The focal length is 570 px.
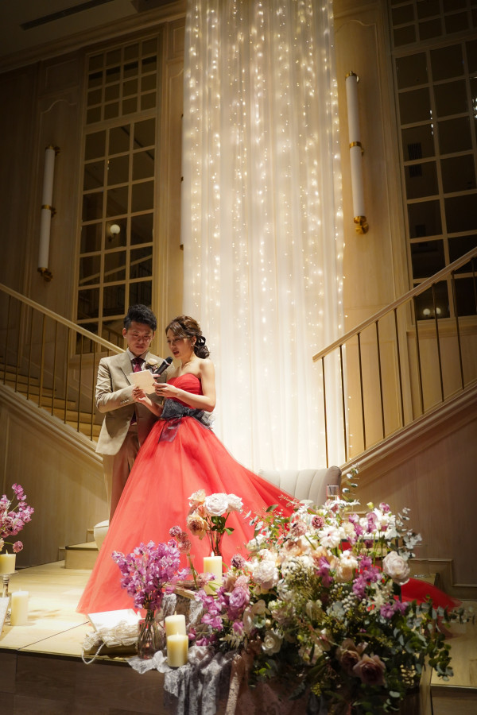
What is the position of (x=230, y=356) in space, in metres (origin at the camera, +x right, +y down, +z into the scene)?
(-0.06, -0.01, 4.80)

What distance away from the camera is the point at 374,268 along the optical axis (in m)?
5.05

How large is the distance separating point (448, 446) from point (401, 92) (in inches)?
135

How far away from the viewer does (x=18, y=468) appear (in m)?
4.78

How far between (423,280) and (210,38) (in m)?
3.03

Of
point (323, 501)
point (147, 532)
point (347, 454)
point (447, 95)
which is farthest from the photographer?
point (447, 95)

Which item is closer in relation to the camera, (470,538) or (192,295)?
(470,538)

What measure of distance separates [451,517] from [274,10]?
455cm

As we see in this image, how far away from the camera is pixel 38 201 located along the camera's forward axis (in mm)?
6426

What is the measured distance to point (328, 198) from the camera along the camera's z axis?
15.6 feet

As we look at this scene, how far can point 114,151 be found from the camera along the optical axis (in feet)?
20.7

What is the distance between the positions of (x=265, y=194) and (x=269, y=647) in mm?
4059

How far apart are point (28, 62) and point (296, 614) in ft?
23.5

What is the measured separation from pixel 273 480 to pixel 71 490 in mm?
1871

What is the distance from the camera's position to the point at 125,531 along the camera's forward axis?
2359mm

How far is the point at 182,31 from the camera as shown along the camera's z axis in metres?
6.12

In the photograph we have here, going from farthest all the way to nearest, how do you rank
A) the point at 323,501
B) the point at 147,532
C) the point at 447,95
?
the point at 447,95
the point at 323,501
the point at 147,532

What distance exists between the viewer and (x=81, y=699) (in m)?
1.86

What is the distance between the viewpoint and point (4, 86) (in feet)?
22.5

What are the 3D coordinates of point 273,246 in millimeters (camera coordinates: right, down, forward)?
(303, -949, 4875)

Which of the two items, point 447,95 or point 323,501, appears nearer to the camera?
point 323,501

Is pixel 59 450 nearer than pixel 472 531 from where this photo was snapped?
No

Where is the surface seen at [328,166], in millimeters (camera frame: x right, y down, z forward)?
(755, -1599, 4766)
